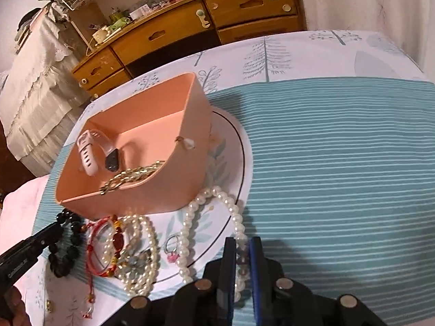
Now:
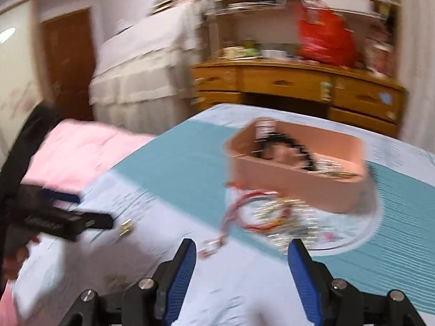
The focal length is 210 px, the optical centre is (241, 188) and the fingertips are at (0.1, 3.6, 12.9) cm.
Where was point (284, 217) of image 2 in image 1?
[119, 252]
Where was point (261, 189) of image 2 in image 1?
[102, 218]
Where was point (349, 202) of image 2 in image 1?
[188, 186]
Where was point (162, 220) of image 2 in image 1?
[61, 290]
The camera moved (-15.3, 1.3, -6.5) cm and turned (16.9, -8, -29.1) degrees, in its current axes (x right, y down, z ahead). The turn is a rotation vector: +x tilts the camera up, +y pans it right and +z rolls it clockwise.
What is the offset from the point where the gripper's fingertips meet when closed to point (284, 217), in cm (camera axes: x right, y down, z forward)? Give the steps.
In image 1: (119, 252)
Lens distortion: too large to triangulate
Estimated depth ≈ 21.6 cm
Right of the camera = (x − centre x) × depth ÷ focal length = (284 − 241) × 21.6 ÷ 210 = 4.4 cm
Down from the camera = (y − centre y) × depth ÷ focal length = (217 − 188) × 21.6 ÷ 210 = 3.0 cm
Offset = (right, down, depth) − fingertips = (4.4, 3.0, 21.6) − (0.1, 3.6, 12.9) = (4.3, -0.6, 8.7) cm
Is that point where the fingertips would close? no
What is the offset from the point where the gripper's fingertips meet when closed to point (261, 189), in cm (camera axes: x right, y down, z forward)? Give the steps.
In image 1: (102, 218)
Lens distortion: too large to triangulate
Estimated depth ≈ 25.7 cm
Right of the camera = (x − centre x) × depth ÷ focal length = (261 − 241) × 25.7 ÷ 210 = 2.4 cm
Down from the camera = (y − centre y) × depth ÷ focal length = (189 − 188) × 25.7 ÷ 210 = 0.1 cm
Offset = (right, down, depth) − fingertips = (2.4, 0.1, 25.7) − (0.1, 3.6, 12.9) = (2.3, -3.5, 12.8) cm
Is that point where the fingertips would close? no
